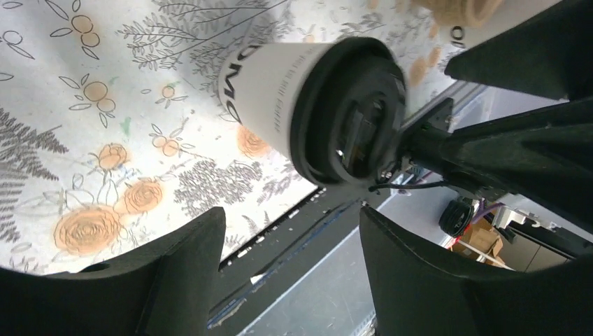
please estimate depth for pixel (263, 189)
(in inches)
12.2 inches

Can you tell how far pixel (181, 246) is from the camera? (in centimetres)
9.3 centimetres

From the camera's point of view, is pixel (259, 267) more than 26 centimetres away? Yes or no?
Yes

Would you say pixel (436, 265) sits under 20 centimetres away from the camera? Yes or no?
Yes

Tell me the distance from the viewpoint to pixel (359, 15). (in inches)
11.7 inches

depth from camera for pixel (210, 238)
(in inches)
4.8 inches

